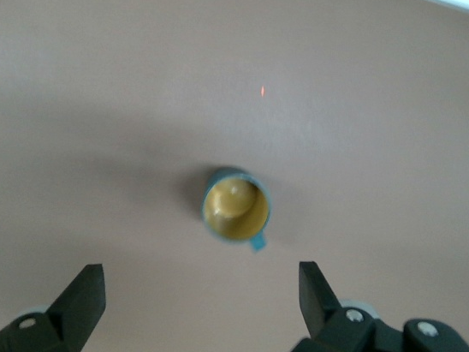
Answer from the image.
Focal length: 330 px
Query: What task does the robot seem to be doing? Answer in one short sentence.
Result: It seems to be getting ready to pick up a small mug.
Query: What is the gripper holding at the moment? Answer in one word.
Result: Nothing
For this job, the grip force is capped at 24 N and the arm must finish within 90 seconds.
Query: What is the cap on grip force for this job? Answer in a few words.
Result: 24 N
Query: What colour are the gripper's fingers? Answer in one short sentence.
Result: The gripper's fingers are black.
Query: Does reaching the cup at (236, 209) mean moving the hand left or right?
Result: The cup at (236, 209)? right.
